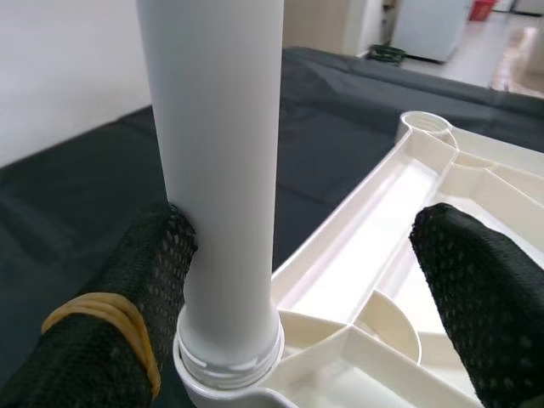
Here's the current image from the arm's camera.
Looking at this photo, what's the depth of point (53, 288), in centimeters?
25.0 cm
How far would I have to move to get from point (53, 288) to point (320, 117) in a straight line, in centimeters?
38.3 cm
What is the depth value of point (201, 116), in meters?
0.078 m
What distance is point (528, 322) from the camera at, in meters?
0.060 m
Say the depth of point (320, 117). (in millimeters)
499 mm
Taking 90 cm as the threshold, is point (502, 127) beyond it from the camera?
no
